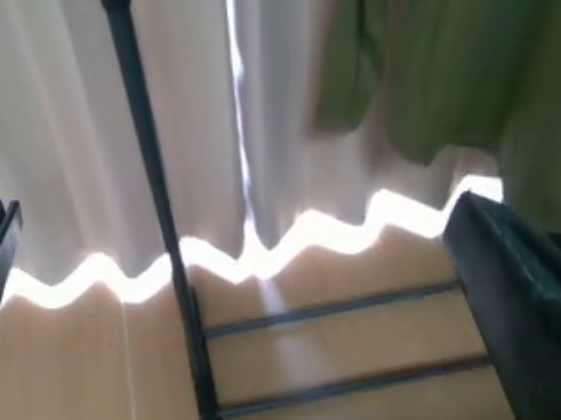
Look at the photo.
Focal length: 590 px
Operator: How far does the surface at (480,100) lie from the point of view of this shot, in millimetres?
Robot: around 732 mm
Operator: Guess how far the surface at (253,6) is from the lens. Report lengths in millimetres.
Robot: around 786 mm
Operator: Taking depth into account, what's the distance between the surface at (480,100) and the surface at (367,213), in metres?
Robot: around 0.50 m
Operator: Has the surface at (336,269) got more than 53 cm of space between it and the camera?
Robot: yes
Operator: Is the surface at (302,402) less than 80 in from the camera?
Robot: yes
